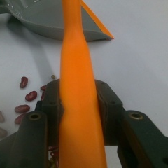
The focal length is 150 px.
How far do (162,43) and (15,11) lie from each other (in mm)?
234

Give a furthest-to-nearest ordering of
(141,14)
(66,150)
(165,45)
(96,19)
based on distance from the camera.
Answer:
(141,14)
(96,19)
(165,45)
(66,150)

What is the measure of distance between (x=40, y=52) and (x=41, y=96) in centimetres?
7.4

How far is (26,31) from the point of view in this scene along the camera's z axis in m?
0.235

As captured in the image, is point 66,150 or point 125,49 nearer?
point 66,150

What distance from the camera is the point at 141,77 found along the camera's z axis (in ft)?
0.664

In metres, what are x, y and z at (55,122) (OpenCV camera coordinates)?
(-0.014, 0.019, 0.074)

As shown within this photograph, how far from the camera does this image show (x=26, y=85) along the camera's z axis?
0.560 feet

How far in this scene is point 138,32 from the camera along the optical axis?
26.7 centimetres

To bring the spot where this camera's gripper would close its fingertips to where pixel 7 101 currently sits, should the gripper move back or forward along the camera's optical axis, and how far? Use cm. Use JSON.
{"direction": "forward", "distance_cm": 4.2}

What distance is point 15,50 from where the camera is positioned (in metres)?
0.206

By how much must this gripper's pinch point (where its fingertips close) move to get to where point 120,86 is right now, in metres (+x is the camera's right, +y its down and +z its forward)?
(0.050, -0.003, 0.076)

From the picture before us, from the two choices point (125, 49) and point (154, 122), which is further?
point (125, 49)

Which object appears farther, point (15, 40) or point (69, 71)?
point (15, 40)

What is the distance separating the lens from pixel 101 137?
0.237 ft

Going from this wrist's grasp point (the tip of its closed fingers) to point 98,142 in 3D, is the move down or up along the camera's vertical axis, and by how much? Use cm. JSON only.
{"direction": "down", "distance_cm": 2.0}

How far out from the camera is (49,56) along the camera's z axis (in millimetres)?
206

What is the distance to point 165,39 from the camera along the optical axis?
26.2 cm

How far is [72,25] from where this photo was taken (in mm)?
91

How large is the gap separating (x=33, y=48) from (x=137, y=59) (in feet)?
0.486

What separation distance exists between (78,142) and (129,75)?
0.150m

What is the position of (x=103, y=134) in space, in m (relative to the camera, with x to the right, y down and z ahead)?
(0.009, 0.026, 0.080)

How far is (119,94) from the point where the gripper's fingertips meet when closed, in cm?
8.3

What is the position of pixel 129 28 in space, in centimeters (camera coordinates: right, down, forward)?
(7.7, -9.5, 27.3)

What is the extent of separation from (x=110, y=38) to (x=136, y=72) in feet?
0.231

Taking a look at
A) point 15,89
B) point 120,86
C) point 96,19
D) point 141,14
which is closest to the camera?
point 15,89
